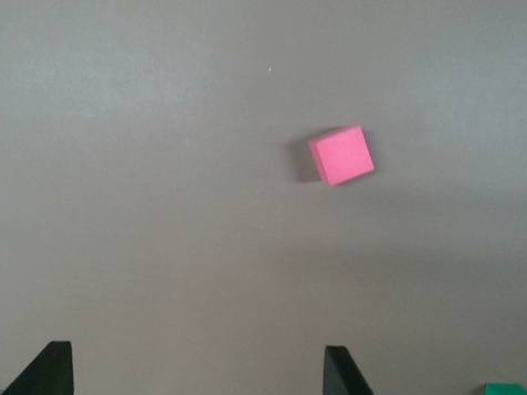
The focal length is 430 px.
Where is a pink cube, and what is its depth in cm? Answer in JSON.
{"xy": [340, 152], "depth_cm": 54.1}
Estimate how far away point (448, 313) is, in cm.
63.3
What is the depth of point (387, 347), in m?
0.647
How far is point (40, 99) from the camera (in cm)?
60.5
